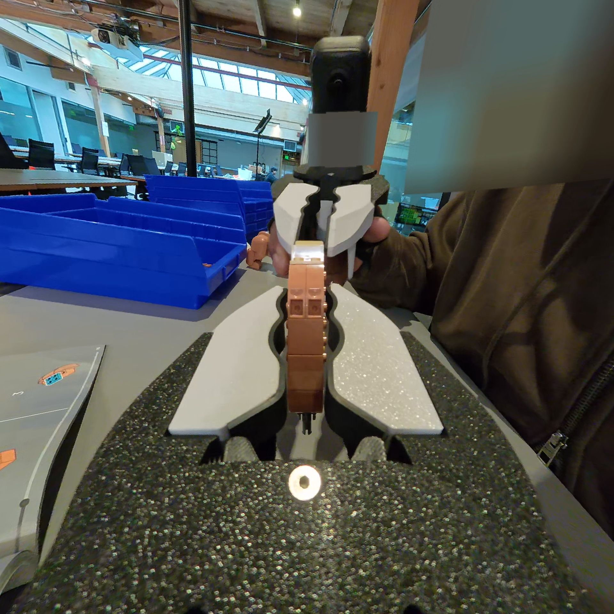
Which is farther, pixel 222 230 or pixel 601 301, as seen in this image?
pixel 222 230

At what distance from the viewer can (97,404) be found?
20.2 cm

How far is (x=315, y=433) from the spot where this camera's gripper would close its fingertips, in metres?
0.128

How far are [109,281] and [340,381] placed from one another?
37.7 centimetres

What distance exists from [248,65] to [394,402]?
21.091ft

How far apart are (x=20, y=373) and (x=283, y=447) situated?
0.745 ft

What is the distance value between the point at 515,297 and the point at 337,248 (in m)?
0.214

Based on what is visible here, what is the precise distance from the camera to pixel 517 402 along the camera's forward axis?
9.45 inches

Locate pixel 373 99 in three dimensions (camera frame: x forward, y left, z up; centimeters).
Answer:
(147.3, -38.1, 118.8)

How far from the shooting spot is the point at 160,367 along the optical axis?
0.248m

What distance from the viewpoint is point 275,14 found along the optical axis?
12.947ft

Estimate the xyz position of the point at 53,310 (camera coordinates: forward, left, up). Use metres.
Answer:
(0.307, 0.302, -0.004)

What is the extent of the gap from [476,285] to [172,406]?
33.4 cm

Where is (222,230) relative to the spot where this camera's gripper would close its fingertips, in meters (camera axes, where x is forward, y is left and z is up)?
(0.347, 0.160, 0.136)

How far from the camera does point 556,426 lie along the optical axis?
20.7 cm

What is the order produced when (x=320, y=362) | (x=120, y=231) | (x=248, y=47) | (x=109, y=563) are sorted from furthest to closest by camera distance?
(x=248, y=47) → (x=120, y=231) → (x=320, y=362) → (x=109, y=563)

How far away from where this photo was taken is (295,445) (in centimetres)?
19.5

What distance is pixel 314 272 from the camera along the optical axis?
0.115m

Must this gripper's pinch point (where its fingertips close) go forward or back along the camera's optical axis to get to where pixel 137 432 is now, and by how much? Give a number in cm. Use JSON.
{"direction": "back", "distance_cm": 8.2}

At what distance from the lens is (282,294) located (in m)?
0.118

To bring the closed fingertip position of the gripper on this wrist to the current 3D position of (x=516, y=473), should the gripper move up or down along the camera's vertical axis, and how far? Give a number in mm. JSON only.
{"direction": "down", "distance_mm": 45}

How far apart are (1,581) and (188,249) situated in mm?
269

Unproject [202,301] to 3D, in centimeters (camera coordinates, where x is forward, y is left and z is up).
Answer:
(35.9, 14.6, 0.8)

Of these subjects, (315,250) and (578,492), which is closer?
(315,250)

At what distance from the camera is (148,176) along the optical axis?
0.689 m

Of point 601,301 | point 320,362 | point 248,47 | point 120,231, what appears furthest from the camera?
point 248,47

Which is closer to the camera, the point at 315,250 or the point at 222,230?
the point at 315,250
